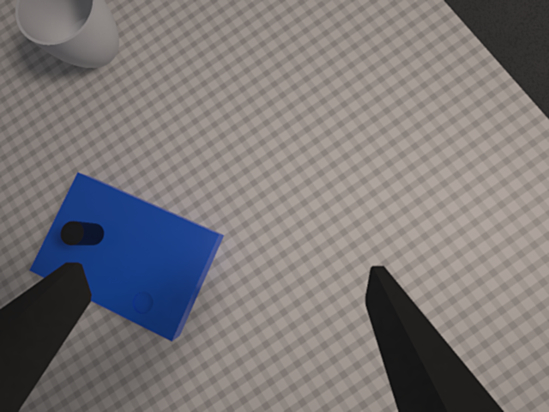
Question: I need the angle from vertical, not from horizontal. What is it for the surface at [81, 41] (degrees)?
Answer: 1 degree.

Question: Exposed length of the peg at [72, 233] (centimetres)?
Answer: 2.2 cm.

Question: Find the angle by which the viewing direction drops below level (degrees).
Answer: 81 degrees.

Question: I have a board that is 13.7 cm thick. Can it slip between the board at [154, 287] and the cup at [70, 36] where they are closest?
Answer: No.

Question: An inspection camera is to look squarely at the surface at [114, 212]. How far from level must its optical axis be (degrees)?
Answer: 90 degrees.

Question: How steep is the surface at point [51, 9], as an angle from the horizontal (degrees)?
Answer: 81 degrees.

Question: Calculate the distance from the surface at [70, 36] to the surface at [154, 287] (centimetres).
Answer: 18.5 cm.

